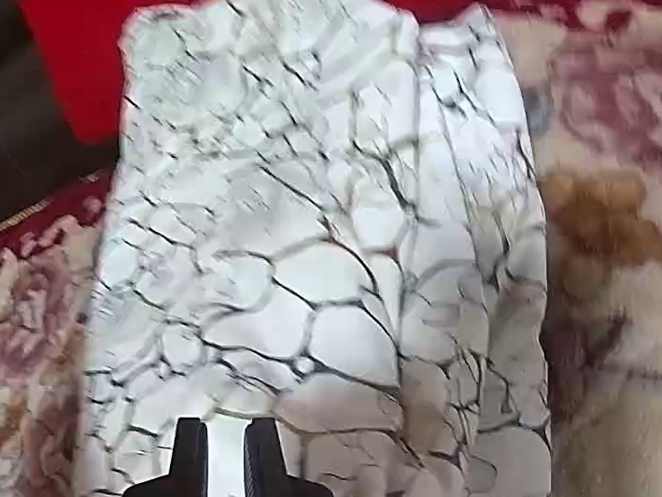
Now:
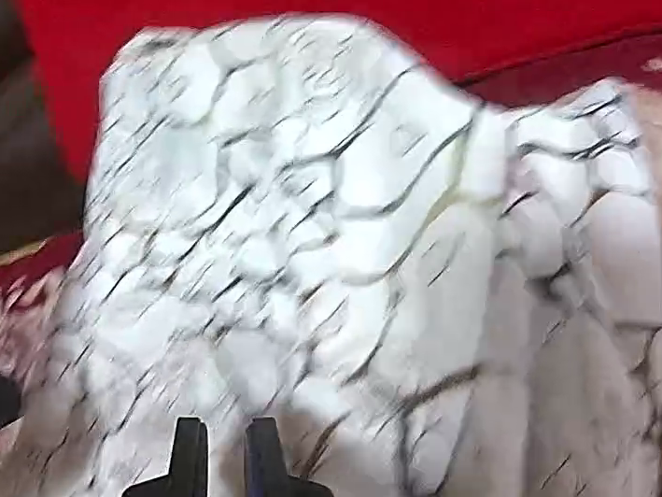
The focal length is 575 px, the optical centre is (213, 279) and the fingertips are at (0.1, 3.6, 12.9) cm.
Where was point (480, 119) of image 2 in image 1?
[423, 45]
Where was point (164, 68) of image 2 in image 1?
[172, 37]
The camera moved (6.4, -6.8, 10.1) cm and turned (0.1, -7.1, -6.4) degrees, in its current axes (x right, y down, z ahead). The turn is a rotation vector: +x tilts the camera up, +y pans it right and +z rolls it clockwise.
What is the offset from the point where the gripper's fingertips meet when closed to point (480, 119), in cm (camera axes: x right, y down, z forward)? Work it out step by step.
Match in image 1: (423, 45)
Lens distortion: too large to triangulate
Estimated depth ≈ 14.3 cm
Right of the camera ≈ 7.4 cm
Down from the camera ≈ -4.5 cm
Offset = (right, down, depth) − fingertips = (7.4, -4.5, 14.3) − (0.1, 3.6, 12.9) = (7.3, -8.1, 1.4) cm
Between the fingers? no
